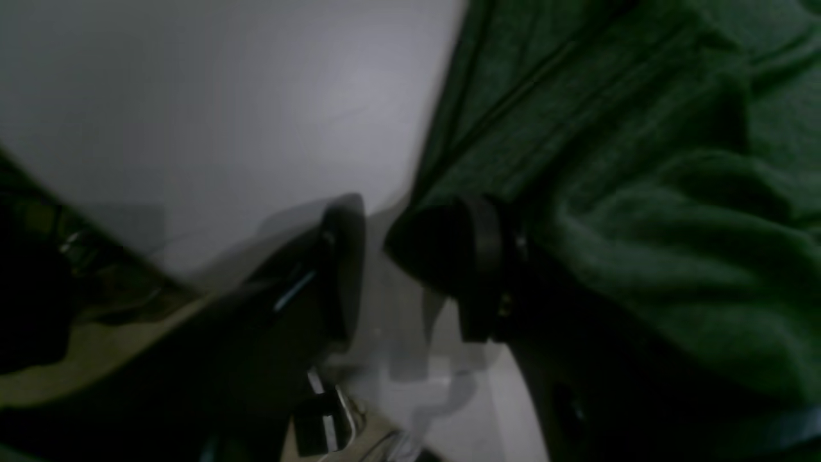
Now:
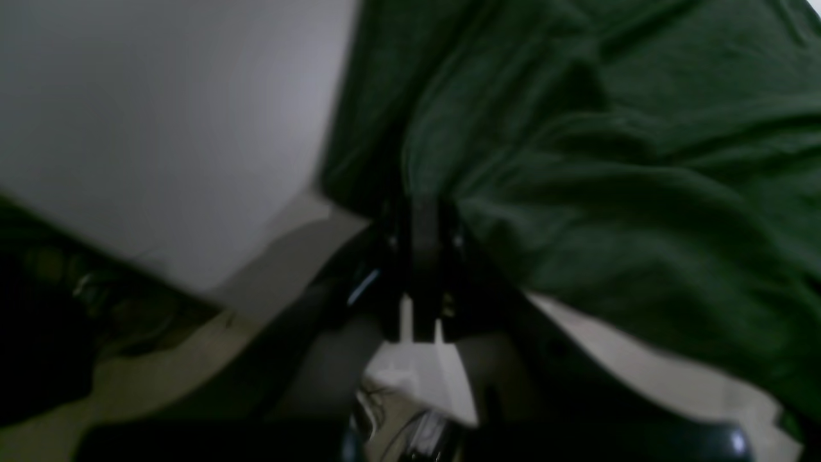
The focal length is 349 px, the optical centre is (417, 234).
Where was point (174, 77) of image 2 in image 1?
[233, 22]
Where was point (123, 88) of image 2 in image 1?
[164, 25]
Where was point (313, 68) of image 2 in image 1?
[408, 42]
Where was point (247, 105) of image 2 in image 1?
[320, 74]
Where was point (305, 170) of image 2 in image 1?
[381, 168]
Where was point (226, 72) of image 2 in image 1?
[299, 27]
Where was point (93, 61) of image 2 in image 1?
out of view
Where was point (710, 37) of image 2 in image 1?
out of view
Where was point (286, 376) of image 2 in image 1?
on the gripper
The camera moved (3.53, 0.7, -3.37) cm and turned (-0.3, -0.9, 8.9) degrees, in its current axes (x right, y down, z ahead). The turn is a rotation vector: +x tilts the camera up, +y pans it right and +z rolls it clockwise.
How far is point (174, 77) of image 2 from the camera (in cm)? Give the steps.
Same point in image 1: (233, 22)
Lens distortion: small
Without the rotation = (233, 22) rotated by (0.3, 0.9, -8.9) degrees = (209, 52)
Parallax in x = 209 - 174 = 35 px
Pixels from centre = 209 - 417 = -208 px
Depth = (focal length × move right - pixels from centre × move ahead) / parallax = (349 × 3.53 - (-208) × (-3.37)) / 35 = (1231.97 - 700.96) / 35 = 531.01 / 35 = 15.2 cm
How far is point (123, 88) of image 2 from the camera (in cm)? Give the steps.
Same point in image 1: (164, 25)
Lens distortion: small
Without the rotation = (164, 25) rotated by (0.3, 0.9, -8.9) degrees = (143, 66)
Parallax in y = 66 - 88 = -22 px
Pixels from centre = 66 - 234 = -168 px
Depth = (focal length × move down - pixels from centre × move ahead) / parallax = (349 × 0.7 - (-168) × (-3.37)) / (-22) = (244.3 - 566.16) / (-22) = -321.86 / (-22) = 14.6 cm
